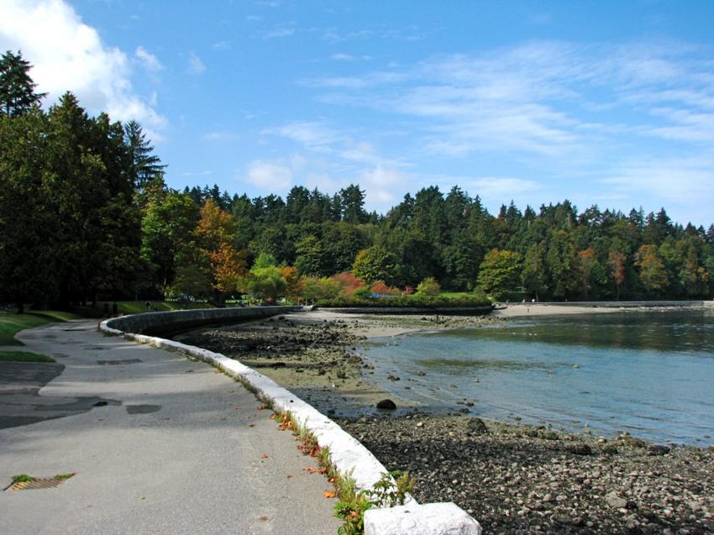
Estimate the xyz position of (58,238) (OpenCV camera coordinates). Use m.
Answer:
(-20.47, -2.02, 37.25)

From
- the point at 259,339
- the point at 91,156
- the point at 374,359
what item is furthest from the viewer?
the point at 91,156

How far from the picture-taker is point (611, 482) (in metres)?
7.86

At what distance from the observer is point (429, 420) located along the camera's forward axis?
40.1ft

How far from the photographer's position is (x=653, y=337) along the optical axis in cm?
4131

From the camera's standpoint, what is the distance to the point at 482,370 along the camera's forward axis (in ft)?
73.5

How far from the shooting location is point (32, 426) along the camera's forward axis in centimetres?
786

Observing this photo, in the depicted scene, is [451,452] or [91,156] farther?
[91,156]

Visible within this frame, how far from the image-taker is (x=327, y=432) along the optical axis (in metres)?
6.76

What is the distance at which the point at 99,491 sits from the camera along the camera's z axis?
5281 millimetres

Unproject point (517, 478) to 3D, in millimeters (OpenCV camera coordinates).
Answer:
(2191, 2887, 7441)

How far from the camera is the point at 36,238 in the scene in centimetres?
3562

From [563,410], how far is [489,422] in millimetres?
3397

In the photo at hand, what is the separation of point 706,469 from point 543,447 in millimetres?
2688

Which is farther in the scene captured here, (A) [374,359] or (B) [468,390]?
(A) [374,359]

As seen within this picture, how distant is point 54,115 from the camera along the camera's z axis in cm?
4194

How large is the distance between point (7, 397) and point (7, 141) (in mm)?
34167

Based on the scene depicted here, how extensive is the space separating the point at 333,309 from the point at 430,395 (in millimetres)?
61642

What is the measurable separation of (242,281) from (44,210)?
119 feet

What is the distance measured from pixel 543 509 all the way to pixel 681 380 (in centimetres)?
1732

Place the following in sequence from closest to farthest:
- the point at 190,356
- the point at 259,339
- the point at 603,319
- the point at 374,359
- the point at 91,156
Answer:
the point at 190,356 → the point at 374,359 → the point at 259,339 → the point at 91,156 → the point at 603,319

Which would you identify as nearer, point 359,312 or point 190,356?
point 190,356

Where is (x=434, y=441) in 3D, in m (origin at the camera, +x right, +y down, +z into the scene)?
(1.35, 3.03, 9.47)
